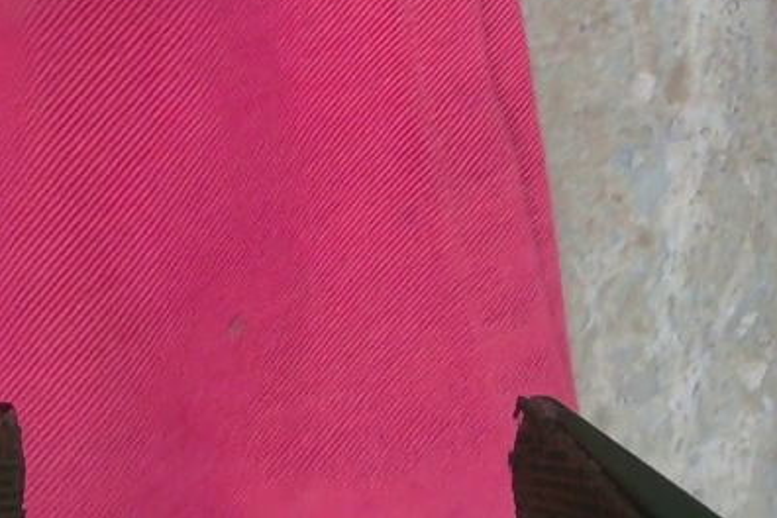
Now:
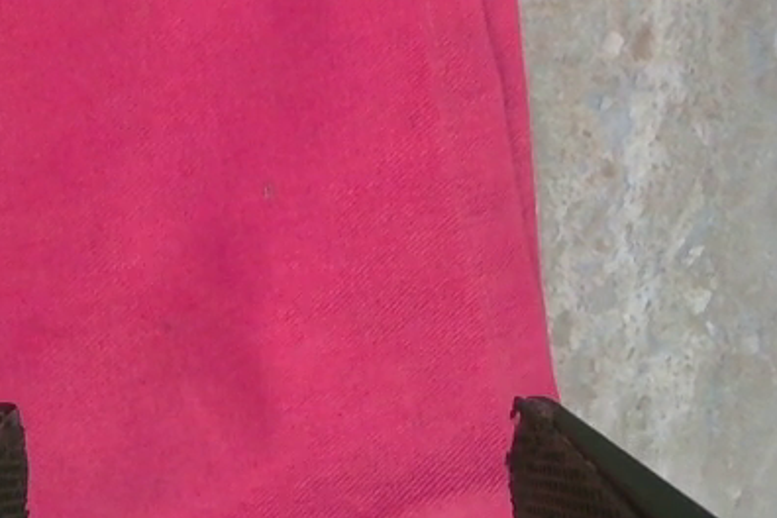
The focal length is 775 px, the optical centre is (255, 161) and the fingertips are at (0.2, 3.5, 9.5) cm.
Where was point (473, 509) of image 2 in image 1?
out of view
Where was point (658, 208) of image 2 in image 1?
[703, 276]
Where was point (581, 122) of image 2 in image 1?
[610, 185]
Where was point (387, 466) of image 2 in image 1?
out of view
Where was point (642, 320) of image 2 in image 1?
[690, 406]
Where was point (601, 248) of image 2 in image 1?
[639, 329]
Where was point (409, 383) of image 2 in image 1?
out of view
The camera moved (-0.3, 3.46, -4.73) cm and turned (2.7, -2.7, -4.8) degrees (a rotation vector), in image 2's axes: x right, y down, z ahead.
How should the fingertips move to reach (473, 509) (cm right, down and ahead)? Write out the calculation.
In image 1: out of view, so can't triangulate
Estimated depth ≈ 22.8 cm
Right of the camera = (x − centre x) × depth ÷ focal length = (473 − 255) × 22.8 ÷ 775 = 6.4 cm
Down from the camera = (y − centre y) × depth ÷ focal length = (509 − 161) × 22.8 ÷ 775 = 10.2 cm
Offset = (right, down, depth) − fingertips = (6.4, 10.2, 22.8) − (0.2, 3.5, 9.5) = (6.2, 6.7, 13.3) cm
Between the fingers? no
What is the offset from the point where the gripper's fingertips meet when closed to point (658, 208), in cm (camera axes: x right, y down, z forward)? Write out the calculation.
In image 1: (703, 276)
Lens distortion: small
Without the rotation = (703, 276) rotated by (-2.7, 2.7, 4.8) degrees = (744, 358)
Disparity in y = 358 − 208 = 150 px
Pixels from centre = 358 − 161 = 197 px
Depth = (focal length × move down − pixels from centre × move ahead) ÷ disparity = (775 × 3.46 − 197 × (-4.73)) ÷ 150 = (2681.5 − (-931.81)) ÷ 150 = 3613.31 ÷ 150 = 24.1 cm
Right of the camera ≈ 12.7 cm
Down from the camera ≈ 1.5 cm
Offset = (right, down, depth) − fingertips = (12.7, 1.5, 24.1) − (0.2, 3.5, 9.5) = (12.5, -2.0, 14.6) cm
Between the fingers? no
